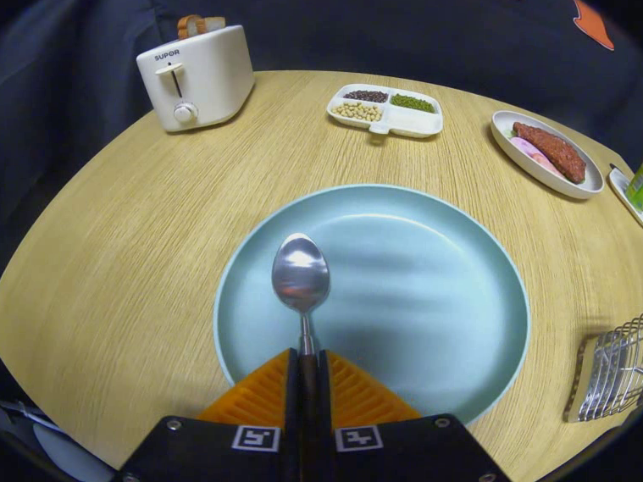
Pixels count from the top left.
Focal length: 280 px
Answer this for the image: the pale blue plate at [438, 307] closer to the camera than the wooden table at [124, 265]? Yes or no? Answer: yes
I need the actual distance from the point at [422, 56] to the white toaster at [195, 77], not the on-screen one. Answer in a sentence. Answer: My estimate is 49 cm.
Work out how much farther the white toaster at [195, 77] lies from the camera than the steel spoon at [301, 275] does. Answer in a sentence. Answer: The white toaster at [195, 77] sits 9 cm further back.
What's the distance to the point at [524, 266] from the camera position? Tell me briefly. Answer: Roughly 19 cm from the viewpoint.
